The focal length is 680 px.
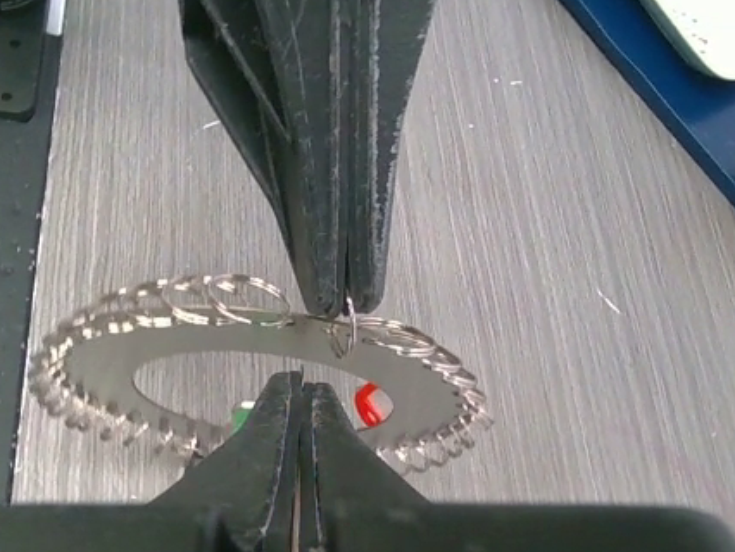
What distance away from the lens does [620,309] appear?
1.582 feet

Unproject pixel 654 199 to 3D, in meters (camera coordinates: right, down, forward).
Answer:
(0.219, -0.058, 0.540)

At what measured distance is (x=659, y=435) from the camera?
1.474 ft

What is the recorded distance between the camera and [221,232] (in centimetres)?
40.3

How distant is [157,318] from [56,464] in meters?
0.208

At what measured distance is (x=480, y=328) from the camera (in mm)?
437

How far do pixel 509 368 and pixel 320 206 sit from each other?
0.319m

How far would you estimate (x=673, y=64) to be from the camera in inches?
24.12

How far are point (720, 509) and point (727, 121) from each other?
334 mm

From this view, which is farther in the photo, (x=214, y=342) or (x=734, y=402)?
(x=734, y=402)

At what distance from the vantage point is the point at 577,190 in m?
0.516

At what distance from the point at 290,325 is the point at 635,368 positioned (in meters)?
0.368

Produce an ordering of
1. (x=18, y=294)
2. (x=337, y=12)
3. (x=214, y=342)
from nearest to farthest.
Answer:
1. (x=337, y=12)
2. (x=214, y=342)
3. (x=18, y=294)

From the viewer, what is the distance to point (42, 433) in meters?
0.321

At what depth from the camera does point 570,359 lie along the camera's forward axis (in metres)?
0.450

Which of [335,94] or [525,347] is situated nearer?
[335,94]

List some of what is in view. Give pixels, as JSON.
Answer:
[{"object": "red tag", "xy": [370, 404]}]

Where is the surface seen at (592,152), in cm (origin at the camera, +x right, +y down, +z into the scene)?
(17.1, -9.4, 53.9)
